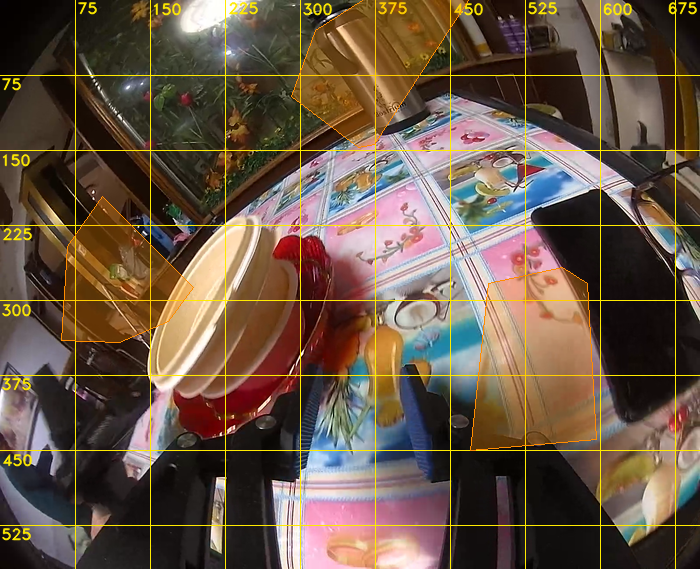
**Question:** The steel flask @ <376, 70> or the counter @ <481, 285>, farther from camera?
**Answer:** steel flask

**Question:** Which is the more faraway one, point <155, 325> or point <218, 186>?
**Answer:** point <155, 325>

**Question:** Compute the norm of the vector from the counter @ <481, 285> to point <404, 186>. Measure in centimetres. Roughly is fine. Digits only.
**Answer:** 19

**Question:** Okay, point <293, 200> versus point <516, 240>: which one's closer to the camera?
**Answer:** point <516, 240>

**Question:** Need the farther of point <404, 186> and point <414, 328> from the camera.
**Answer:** point <404, 186>

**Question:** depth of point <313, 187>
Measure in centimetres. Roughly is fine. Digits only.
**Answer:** 49

